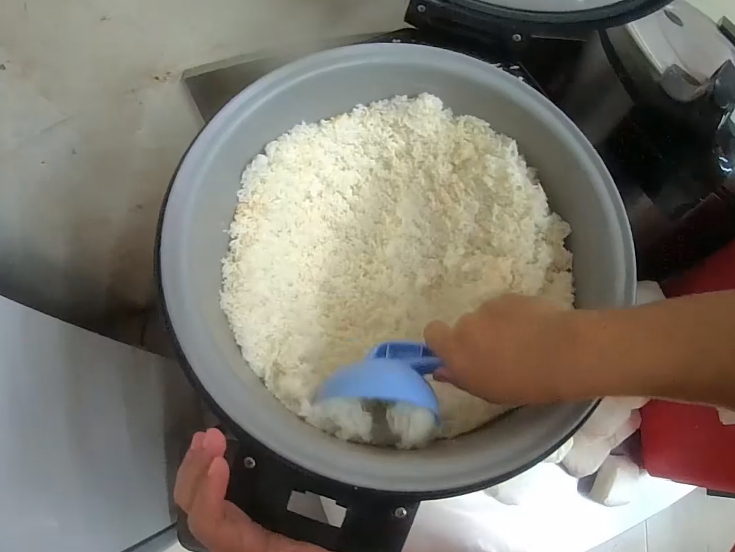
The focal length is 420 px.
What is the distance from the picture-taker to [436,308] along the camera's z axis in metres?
0.425

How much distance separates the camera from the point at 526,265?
346mm

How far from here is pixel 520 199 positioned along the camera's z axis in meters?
0.350

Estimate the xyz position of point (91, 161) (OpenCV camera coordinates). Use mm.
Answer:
(-473, -206, 579)

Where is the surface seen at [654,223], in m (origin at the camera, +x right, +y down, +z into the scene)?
(0.336, -0.065, 0.398)

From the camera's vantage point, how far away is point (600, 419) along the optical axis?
0.481 meters

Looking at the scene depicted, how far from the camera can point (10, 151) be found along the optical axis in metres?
0.486

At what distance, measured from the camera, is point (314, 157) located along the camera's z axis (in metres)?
0.395

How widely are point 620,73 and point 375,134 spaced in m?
0.298

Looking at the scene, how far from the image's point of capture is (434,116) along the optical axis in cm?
38.3

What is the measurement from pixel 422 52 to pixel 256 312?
27.5 centimetres

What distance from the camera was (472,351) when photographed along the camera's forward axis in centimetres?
26.0

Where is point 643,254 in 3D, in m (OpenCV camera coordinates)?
(0.336, -0.030, 0.422)

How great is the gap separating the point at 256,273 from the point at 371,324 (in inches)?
5.35

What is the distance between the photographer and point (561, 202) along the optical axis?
0.358 meters
